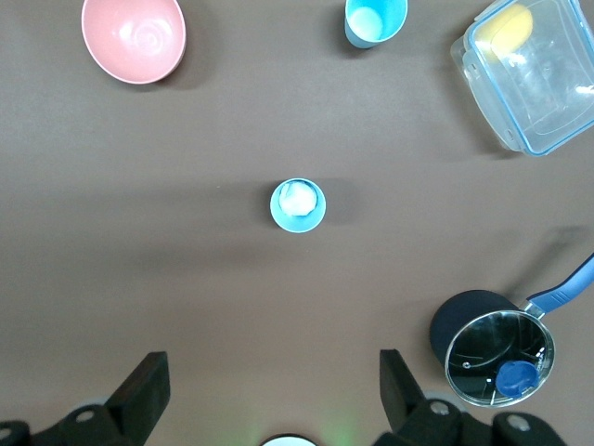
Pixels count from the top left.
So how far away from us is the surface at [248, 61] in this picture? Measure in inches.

roughly 21 inches

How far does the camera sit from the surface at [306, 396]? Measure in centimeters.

roughly 66 centimeters

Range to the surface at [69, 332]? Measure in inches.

roughly 25 inches

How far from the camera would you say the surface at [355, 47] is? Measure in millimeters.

roughly 518 millimeters

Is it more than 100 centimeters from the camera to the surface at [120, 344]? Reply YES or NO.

NO

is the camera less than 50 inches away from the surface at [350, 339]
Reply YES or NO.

YES

